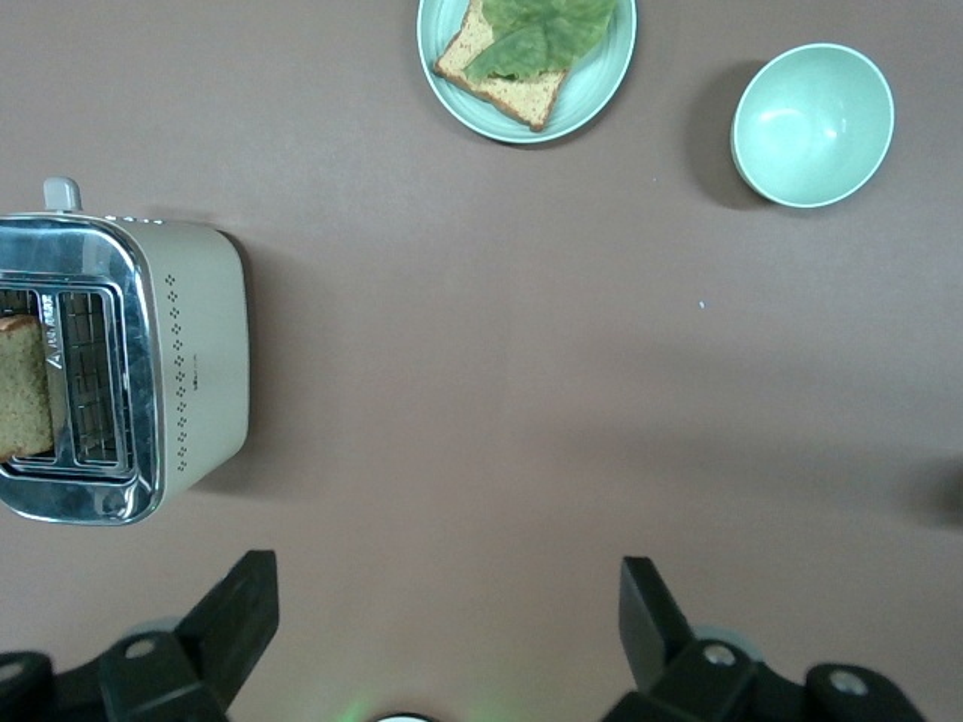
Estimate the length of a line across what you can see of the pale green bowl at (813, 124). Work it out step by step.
True span ≈ 13.7 cm
Edges: (744, 91), (882, 160)
Span in the image = √((882 - 744)² + (160 - 91)²) = 154 px
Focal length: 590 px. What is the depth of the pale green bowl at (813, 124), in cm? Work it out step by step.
Distance = focal length × true span / span in the image = 590 × 13.7 / 154 = 52.5 cm
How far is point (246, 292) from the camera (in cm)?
61.0
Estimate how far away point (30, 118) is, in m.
0.588
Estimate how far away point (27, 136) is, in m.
0.591
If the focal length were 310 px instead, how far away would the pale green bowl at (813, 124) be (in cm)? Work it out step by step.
Distance = focal length × true span / span in the image = 310 × 13.7 / 154 = 27.6 cm
